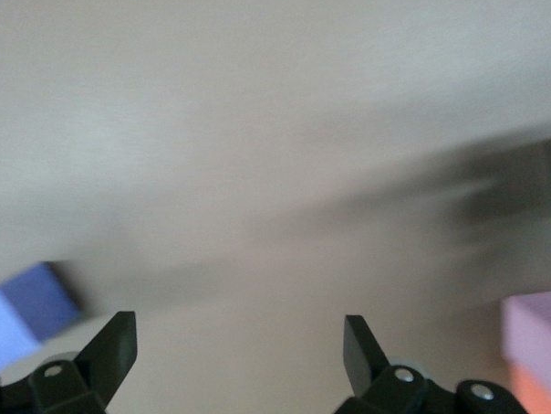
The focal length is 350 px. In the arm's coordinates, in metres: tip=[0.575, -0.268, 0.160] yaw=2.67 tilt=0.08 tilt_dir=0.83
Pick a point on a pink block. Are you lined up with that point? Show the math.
Pink block: at (526, 347)
Spot straight below the gripper: (255, 237)
Gap right in the image ≈ 0.248 m
Gap up in the image ≈ -0.106 m
Image right, in the arm's axes = (cos(yaw), sin(yaw)) = (cos(2.67), sin(2.67)) = (-0.891, 0.454)
Image up, in the arm's axes = (-sin(yaw), cos(yaw)) = (-0.454, -0.891)
Move = gap right × image right + gap up × image up = 0.248 × (-0.891, 0.454) + (-0.106) × (-0.454, -0.891) = (-0.173, 0.207) m
Target = tip + move = (0.575, -0.268) + (-0.173, 0.207) = (0.402, -0.061) m
Distance to move = √((-0.173)² + 0.207²) = 0.270 m
Lined up (within 0.02 m)? 0.270 ≥ 0.02, so no
